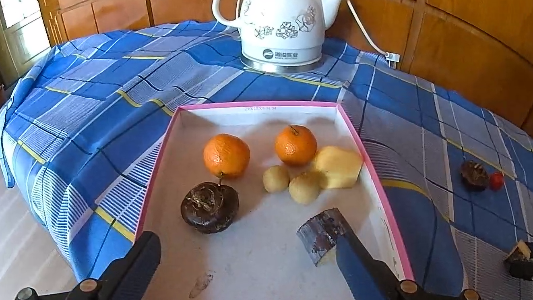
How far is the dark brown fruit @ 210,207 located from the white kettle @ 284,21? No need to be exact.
30 cm
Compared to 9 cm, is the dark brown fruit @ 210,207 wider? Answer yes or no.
no
